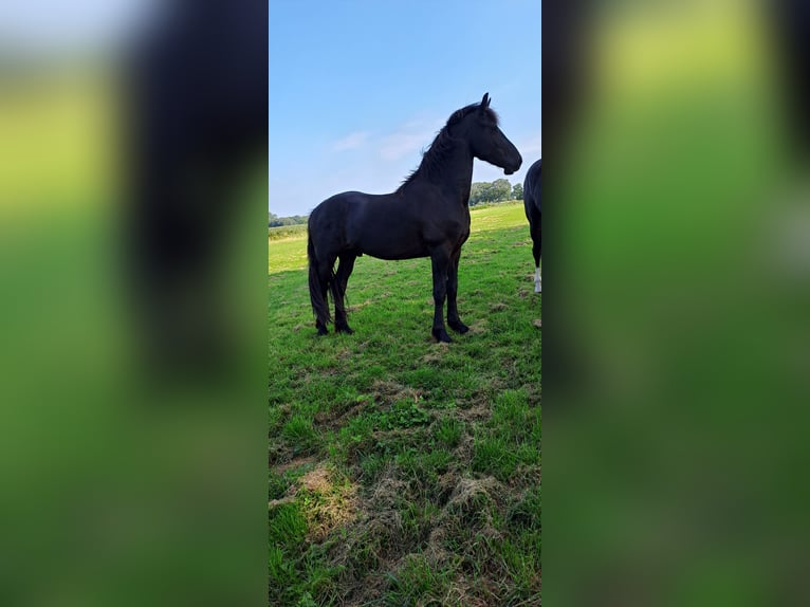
<question>From end to end, how long is the black horse at (408, 218)?
[A] 8.7 feet
[B] 12.8 feet
[C] 5.9 feet</question>
<answer>[A]</answer>
<question>Camera-to-black horse at (408, 218) range?
[A] 15.8 feet
[B] 28.0 feet</question>
<answer>[A]</answer>
